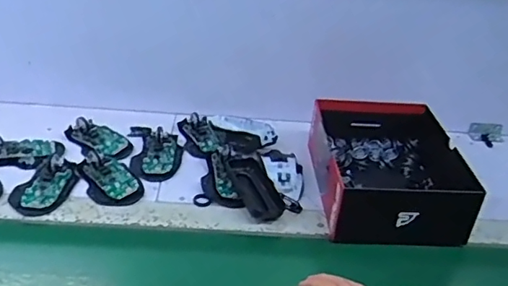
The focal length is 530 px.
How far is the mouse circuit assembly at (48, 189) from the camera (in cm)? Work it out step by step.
Endpoints: (20, 213), (74, 163)
Physical size ≈ 10.2 cm
Size in the image = sqrt((74 - 20)^2 + (213 - 163)^2) = 74 px
Depth = focal length * physical size / size in the image = 530 * 10.2 / 74 = 73.1 cm
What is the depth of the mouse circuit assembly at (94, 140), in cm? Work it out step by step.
Endpoints: (67, 127), (130, 154)
Physical size ≈ 10.7 cm
Size in the image = sqrt((130 - 67)^2 + (154 - 127)^2) = 69 px
Depth = focal length * physical size / size in the image = 530 * 10.7 / 69 = 82.2 cm
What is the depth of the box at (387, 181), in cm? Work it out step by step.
Endpoints: (318, 187), (484, 187)
Physical size ≈ 24.0 cm
Size in the image = 484 - 318 = 166 px
Depth = focal length * physical size / size in the image = 530 * 24.0 / 166 = 76.6 cm
